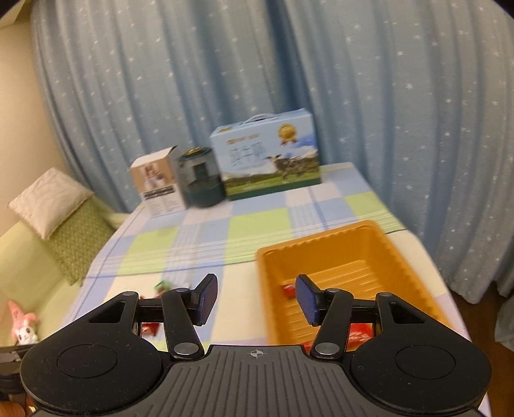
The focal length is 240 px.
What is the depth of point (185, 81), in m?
0.805
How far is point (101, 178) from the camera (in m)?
1.313
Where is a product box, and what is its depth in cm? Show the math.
Pixel: (265, 154)
Edge pixels: (217, 163), (316, 143)
Size in pixels = sqrt((316 - 217)**2 + (163 - 143)**2) = 101 px
Actual size ~ 27.6 cm
Distance = focal length * actual size / size in pixels = 240 * 27.6 / 101 = 65.6 cm
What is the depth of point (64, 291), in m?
1.016
